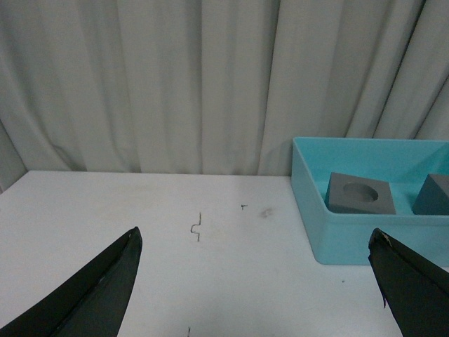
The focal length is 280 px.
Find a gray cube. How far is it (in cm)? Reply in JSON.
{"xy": [351, 193], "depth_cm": 43.5}
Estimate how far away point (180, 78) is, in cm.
48.7
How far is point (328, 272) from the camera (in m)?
0.398
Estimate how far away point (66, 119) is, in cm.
54.1
